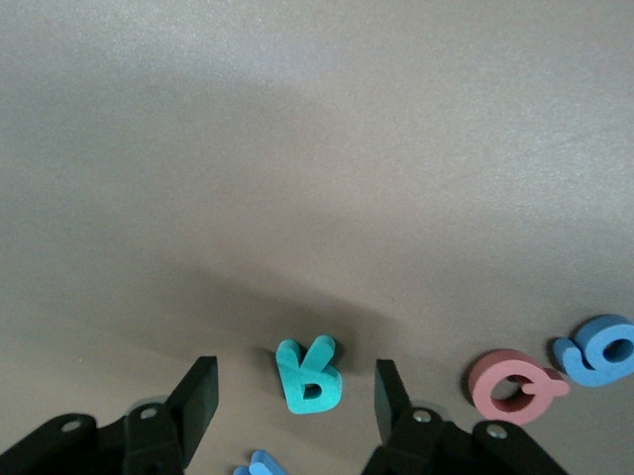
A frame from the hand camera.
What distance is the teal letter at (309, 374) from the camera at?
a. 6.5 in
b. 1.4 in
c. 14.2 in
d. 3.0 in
a.
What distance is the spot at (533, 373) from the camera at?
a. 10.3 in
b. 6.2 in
b.
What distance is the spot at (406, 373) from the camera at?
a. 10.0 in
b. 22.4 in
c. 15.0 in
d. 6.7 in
d.
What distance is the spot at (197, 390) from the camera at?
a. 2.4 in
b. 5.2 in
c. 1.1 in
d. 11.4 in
b.
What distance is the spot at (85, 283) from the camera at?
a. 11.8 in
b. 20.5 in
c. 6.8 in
c.
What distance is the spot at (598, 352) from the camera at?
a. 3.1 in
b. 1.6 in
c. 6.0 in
c.
